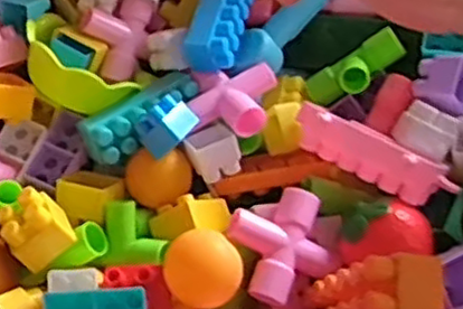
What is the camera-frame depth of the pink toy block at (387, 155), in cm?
37.2
